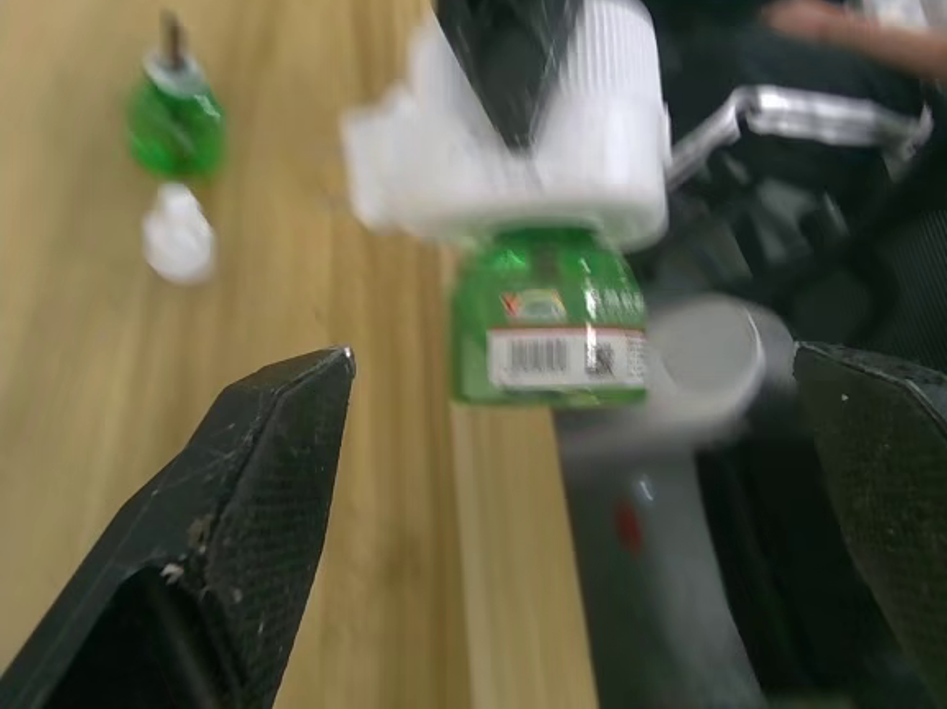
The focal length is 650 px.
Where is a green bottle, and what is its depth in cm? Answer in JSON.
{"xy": [552, 324], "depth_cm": 12.7}
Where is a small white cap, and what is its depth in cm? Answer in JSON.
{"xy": [178, 233], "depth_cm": 28.0}
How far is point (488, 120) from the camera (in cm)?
12.6
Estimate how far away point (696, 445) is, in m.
0.44
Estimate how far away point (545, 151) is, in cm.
12.5
